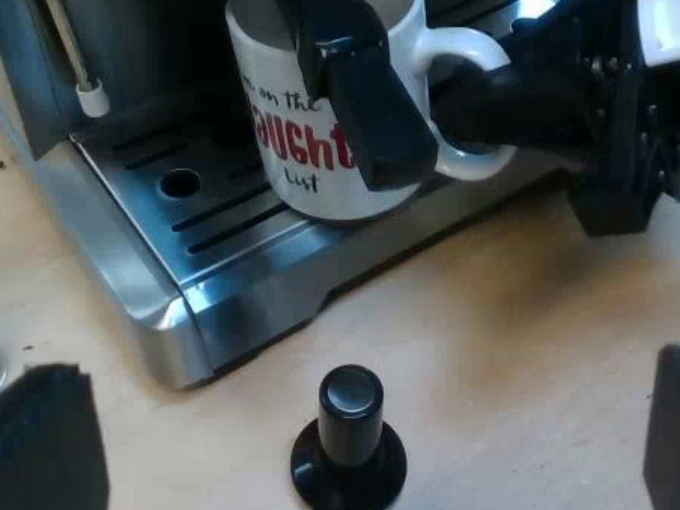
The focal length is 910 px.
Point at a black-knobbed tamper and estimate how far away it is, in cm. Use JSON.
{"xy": [349, 444], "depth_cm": 35.4}
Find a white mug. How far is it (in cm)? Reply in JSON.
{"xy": [294, 136], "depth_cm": 37.2}
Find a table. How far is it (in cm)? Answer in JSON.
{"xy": [534, 316], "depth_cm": 45.2}
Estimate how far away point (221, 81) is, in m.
0.474
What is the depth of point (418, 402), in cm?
41.8
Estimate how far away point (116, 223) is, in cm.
41.7
